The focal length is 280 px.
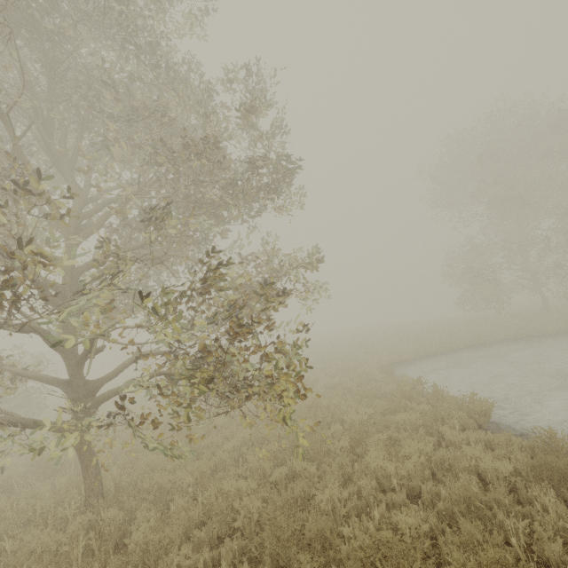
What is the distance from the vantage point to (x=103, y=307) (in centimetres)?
369

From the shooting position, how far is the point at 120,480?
7.16m

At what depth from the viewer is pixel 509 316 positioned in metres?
24.2

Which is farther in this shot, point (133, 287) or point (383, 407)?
point (383, 407)

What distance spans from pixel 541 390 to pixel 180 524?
37.6 feet

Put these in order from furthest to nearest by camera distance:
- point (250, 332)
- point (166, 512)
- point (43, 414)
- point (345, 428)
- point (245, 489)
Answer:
1. point (43, 414)
2. point (345, 428)
3. point (166, 512)
4. point (245, 489)
5. point (250, 332)

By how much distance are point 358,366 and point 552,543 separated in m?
12.4

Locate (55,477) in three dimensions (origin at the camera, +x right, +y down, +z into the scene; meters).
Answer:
(-6.42, 5.44, 7.97)

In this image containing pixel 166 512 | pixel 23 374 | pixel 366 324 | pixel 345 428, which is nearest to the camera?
pixel 166 512

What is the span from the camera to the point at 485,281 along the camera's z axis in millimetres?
21703

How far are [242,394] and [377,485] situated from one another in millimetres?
3196

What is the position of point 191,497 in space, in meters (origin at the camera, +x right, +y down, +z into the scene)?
(-1.92, 4.43, 5.89)

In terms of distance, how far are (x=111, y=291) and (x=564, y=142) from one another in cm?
2791

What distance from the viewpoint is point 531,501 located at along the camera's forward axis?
4336 mm

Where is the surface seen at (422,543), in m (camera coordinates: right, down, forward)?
(1.92, 3.62, 3.96)

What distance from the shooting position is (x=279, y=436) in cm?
482

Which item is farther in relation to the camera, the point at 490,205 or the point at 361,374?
the point at 490,205

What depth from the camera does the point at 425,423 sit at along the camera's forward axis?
7.21 metres

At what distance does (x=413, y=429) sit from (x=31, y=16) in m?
12.9

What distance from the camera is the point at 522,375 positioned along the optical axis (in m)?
11.2

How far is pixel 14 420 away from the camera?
5133 mm

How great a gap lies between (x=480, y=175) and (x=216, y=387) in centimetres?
2650

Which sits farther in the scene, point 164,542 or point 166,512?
point 166,512
